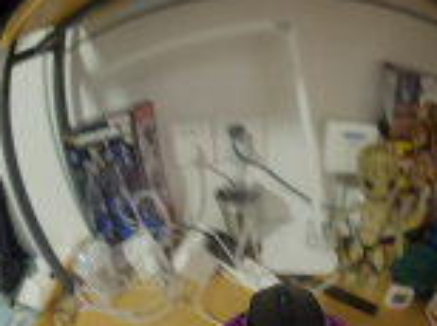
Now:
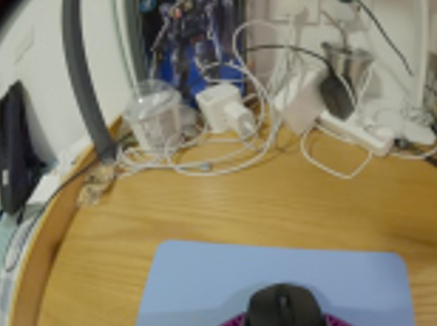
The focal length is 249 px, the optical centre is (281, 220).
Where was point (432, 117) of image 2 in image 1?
[336, 239]
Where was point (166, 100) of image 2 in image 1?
[98, 257]
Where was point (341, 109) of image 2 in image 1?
[230, 263]
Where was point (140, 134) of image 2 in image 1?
[86, 282]
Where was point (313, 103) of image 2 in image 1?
[208, 258]
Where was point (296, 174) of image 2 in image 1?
[194, 324]
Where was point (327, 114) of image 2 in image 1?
[224, 264]
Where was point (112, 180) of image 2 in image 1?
[73, 313]
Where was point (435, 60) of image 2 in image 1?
[343, 172]
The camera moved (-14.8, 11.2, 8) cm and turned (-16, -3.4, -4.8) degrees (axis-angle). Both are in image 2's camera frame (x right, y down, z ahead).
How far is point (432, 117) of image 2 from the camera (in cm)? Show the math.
Match in image 1: (336, 239)
Lens distortion: too large to triangulate
Depth by eye ≈ 36.9 cm
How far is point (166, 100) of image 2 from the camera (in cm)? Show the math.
Match in image 1: (98, 257)
Lens distortion: too large to triangulate
Depth by eye ≈ 30.3 cm
